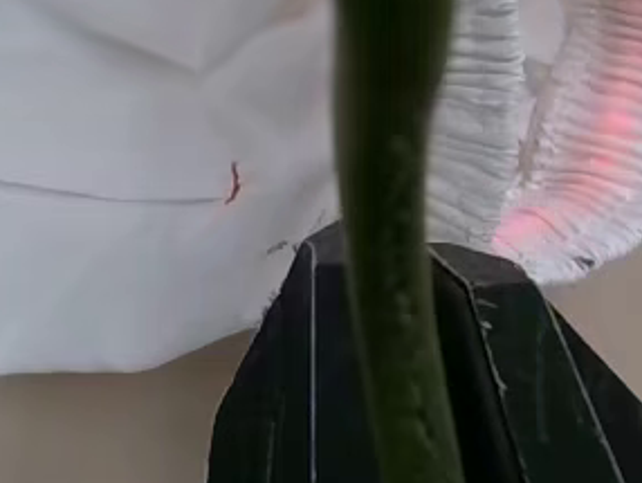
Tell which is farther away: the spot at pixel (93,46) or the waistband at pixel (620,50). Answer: the spot at pixel (93,46)
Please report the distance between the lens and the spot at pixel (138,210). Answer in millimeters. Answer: 161 millimeters
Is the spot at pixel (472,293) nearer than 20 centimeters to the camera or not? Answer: yep
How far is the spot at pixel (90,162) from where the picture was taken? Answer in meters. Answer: 0.163 meters
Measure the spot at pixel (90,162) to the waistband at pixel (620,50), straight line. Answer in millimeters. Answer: 94 millimeters
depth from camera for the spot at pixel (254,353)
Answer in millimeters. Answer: 73 millimeters
